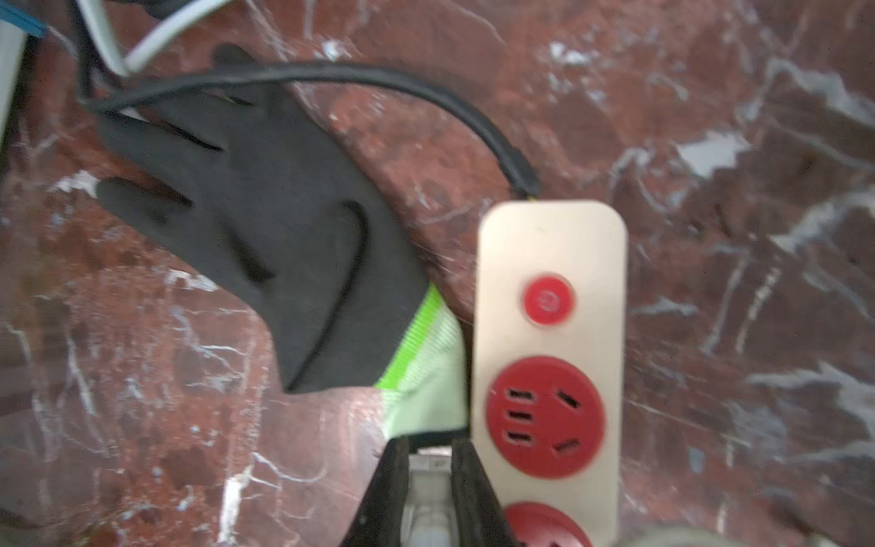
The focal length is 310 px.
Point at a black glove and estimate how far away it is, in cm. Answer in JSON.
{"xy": [284, 224], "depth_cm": 14.8}
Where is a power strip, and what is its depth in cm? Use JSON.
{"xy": [551, 253], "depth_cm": 10.1}
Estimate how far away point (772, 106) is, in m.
0.111
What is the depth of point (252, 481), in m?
0.163
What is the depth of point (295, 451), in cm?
15.7
